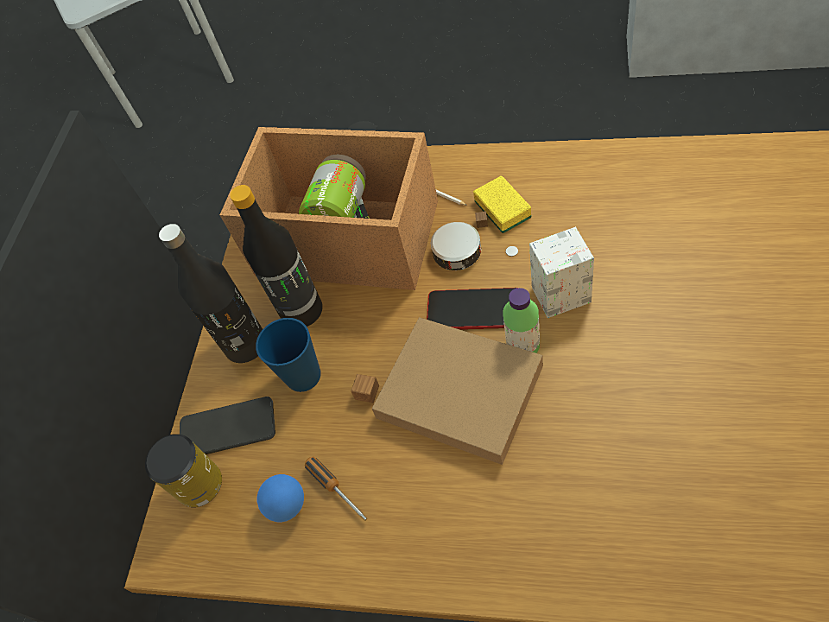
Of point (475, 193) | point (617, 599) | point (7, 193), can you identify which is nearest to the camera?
point (617, 599)

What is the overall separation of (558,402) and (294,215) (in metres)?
0.502

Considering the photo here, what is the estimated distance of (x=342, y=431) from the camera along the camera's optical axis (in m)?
1.163

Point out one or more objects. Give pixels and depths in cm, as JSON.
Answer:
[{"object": "box", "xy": [459, 389], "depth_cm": 113.0}]

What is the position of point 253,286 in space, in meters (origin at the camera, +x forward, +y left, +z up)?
(1.348, 0.288, 0.044)

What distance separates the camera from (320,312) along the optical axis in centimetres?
128.9

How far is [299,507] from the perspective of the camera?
1071 mm

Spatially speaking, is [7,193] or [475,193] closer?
[475,193]

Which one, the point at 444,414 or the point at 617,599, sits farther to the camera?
the point at 444,414

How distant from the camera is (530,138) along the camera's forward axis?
2461mm

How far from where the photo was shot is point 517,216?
1.307m

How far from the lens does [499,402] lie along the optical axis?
3.635 ft

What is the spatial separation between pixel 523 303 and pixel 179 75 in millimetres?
2340

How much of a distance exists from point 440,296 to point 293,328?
0.832 ft

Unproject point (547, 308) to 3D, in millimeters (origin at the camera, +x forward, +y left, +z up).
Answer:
(1191, -211, 3)

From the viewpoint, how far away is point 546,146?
4.654ft

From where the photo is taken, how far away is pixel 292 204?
1.438m

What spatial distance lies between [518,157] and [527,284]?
0.290 metres
